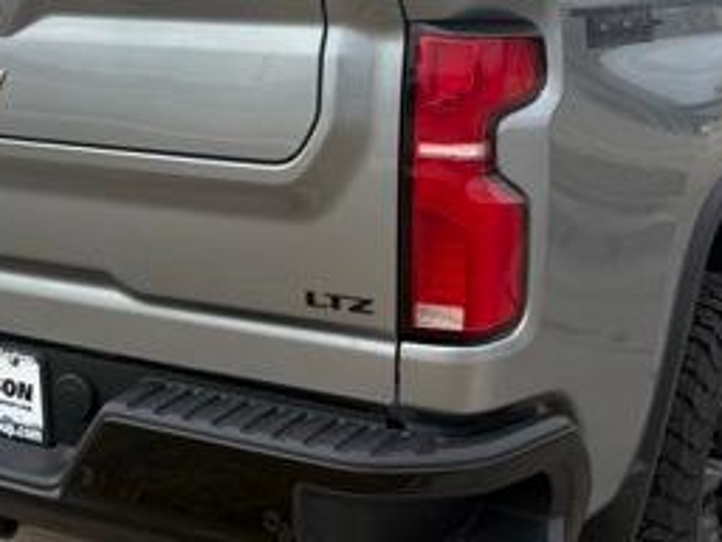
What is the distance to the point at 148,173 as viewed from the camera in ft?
7.16

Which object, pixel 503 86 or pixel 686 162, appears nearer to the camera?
pixel 503 86

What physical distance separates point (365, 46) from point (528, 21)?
0.23 m

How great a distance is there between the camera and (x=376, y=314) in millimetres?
2072

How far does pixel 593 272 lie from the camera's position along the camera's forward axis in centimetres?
219

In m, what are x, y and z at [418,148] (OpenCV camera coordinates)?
(0.08, -0.17, 1.99)

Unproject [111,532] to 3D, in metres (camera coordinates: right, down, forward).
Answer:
(-0.41, 0.42, 2.31)

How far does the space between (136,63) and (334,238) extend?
0.43m

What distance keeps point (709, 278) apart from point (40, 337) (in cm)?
137

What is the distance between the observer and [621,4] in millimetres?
2194

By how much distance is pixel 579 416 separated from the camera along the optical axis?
2.24m

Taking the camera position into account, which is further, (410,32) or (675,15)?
(675,15)

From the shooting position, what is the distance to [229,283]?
2174 millimetres

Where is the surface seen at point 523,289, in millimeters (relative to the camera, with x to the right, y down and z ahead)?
(235, 25, 2053)

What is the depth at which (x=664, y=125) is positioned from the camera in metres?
2.35

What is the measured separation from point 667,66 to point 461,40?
59 centimetres

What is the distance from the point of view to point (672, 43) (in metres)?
2.42

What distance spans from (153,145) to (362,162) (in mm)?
360

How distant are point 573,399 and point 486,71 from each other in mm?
561

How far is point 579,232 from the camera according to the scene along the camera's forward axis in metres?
2.13
